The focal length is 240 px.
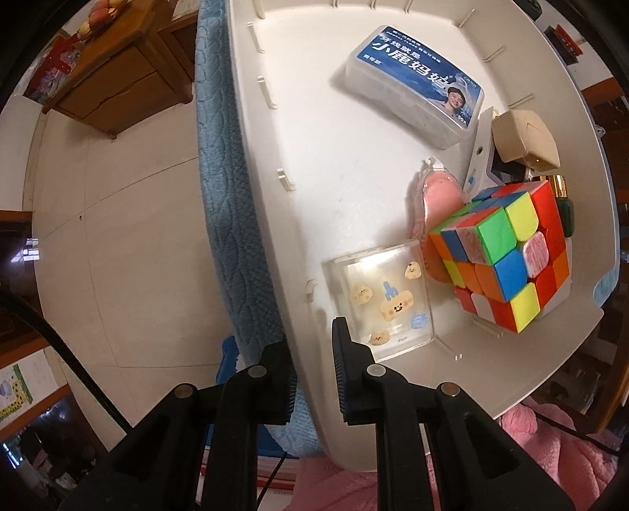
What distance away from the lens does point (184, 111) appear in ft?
2.625

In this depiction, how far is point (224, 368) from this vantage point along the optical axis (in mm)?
813

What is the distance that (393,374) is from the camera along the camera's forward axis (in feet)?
0.246

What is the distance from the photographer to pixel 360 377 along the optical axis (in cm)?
7.8

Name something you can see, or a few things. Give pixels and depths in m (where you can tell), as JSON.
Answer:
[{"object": "floss box", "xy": [413, 87], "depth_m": 0.121}, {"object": "clear box", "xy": [387, 299]}, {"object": "beige block", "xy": [525, 138]}, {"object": "pink case", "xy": [436, 197], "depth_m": 0.152}, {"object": "cube", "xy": [503, 256], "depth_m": 0.092}]

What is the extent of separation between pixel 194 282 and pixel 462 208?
36.86 inches

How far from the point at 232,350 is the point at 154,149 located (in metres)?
0.927

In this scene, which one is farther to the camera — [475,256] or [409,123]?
[409,123]

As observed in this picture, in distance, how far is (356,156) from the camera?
6.42 inches

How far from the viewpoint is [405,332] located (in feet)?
0.535

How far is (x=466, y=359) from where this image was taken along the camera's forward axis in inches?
5.71

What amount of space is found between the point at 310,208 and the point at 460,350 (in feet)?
0.517

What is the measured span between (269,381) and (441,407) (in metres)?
0.060

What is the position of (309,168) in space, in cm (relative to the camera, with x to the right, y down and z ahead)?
(-0.5, -6.8, 16.2)

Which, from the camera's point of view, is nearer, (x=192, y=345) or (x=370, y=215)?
(x=370, y=215)

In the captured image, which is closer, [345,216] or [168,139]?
[345,216]

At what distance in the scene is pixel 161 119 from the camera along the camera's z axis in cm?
79.0

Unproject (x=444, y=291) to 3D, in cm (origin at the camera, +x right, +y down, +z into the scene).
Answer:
(10.2, 2.2, 17.0)
